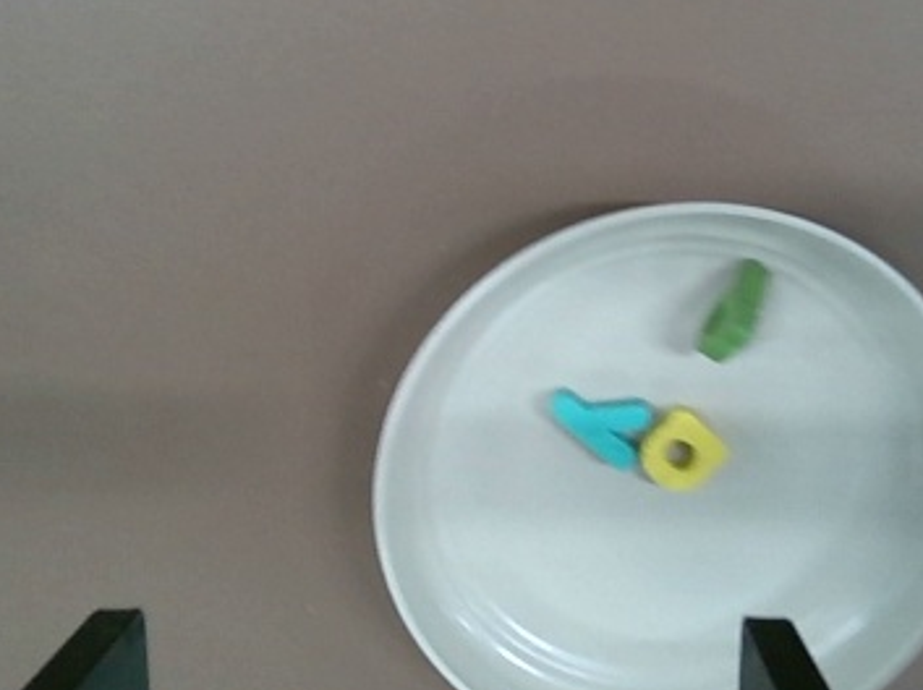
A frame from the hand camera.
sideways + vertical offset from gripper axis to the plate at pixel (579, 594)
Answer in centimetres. Right 3.4 cm / down 7.5 cm
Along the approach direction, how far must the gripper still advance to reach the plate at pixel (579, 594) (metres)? 0.184 m
